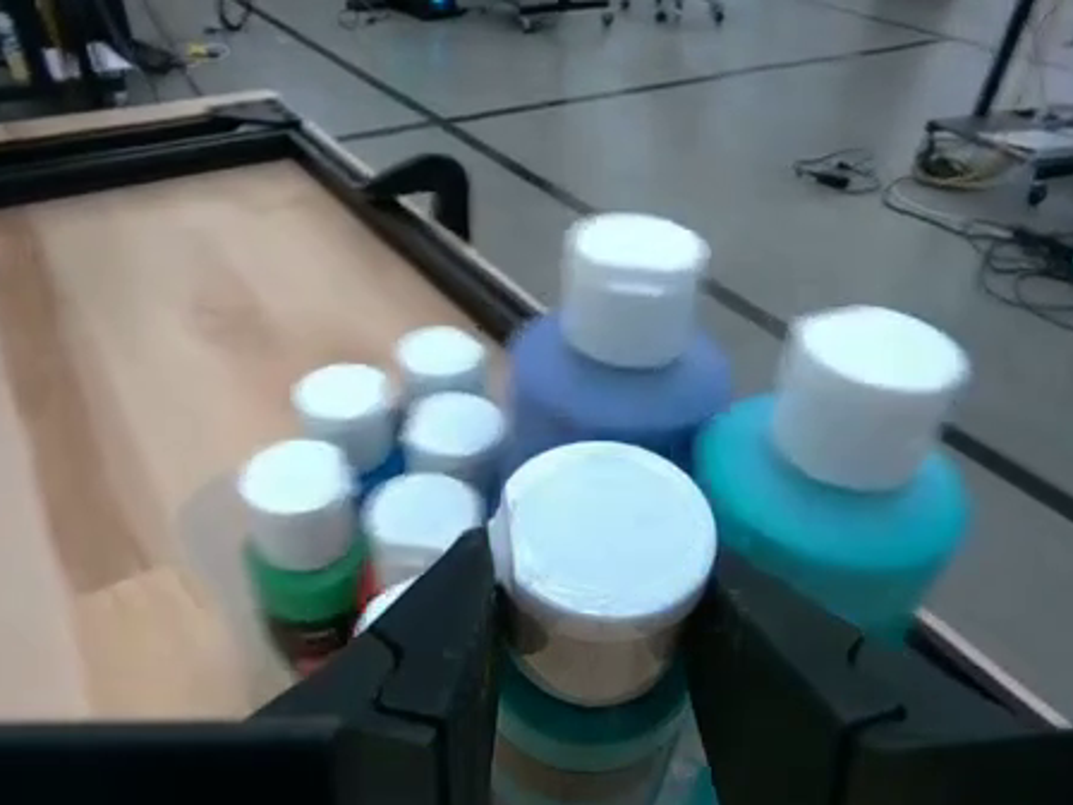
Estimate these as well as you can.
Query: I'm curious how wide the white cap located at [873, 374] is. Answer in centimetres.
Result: 2.6
